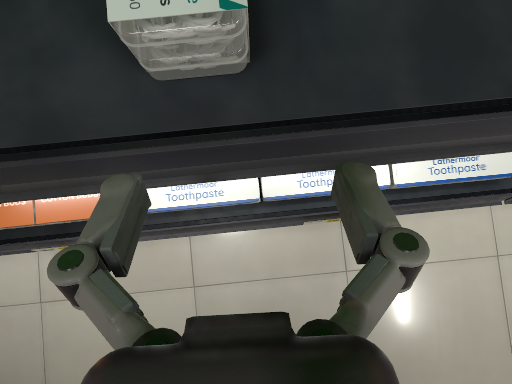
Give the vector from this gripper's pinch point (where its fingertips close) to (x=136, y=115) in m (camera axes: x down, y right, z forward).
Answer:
(-0.038, -0.058, 0.051)

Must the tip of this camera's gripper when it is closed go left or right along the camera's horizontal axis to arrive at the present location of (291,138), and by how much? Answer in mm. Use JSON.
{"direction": "right", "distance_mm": 25}

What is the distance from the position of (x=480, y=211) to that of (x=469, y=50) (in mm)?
1350

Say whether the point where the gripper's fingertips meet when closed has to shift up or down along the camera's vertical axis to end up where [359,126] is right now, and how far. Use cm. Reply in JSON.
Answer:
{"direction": "up", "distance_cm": 3.2}

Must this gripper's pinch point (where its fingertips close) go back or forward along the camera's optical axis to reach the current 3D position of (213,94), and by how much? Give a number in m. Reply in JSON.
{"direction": "forward", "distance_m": 0.052}

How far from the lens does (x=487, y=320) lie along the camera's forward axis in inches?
48.80

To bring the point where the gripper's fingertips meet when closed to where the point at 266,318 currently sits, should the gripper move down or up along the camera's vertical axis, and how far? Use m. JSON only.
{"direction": "down", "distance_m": 0.029}

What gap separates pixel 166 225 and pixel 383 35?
1.342 feet

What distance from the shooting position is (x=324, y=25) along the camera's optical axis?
0.174 metres

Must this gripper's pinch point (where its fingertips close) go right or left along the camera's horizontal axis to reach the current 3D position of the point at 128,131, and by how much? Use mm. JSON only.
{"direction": "left", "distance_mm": 62}

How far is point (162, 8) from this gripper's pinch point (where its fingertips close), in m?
0.077

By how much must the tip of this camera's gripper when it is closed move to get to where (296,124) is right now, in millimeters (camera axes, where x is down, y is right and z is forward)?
(-35, 29, 61)

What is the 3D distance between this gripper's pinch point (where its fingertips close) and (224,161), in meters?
0.071

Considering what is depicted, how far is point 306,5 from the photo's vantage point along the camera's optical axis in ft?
0.573

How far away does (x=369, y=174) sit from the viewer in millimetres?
108

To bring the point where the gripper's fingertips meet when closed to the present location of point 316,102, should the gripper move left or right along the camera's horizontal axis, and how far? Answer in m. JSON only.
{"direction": "right", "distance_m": 0.039}

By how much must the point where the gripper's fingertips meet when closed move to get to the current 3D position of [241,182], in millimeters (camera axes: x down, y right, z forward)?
(-10, -15, 332)

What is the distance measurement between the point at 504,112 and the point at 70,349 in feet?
4.957

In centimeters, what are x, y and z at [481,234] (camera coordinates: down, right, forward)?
(16.9, 89.5, 125.9)

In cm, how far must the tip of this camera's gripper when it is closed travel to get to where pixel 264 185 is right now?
33.3
